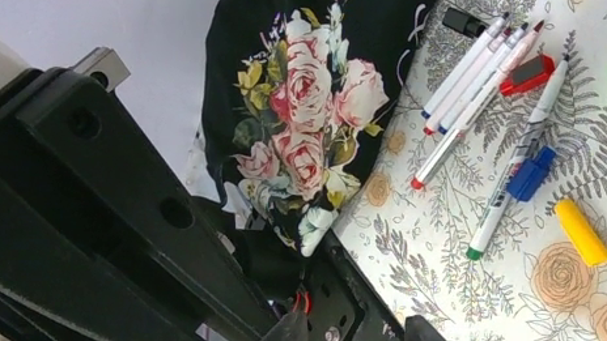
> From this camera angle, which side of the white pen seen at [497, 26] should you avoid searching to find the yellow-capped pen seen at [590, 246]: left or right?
left
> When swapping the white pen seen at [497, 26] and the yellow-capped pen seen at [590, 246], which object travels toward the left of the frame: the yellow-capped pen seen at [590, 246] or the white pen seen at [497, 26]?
the yellow-capped pen
